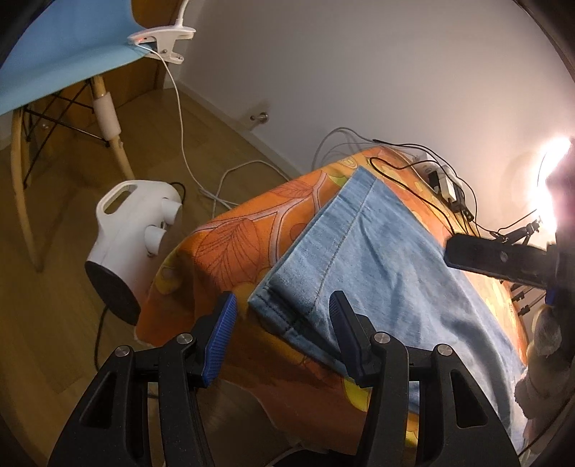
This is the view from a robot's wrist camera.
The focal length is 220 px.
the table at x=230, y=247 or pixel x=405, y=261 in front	The table at x=230, y=247.
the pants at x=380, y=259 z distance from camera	17.3 cm.
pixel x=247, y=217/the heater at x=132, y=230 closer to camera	Pixel x=247, y=217.
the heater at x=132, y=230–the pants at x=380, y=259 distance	28.2 cm.
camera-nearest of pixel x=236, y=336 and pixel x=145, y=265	Pixel x=236, y=336.
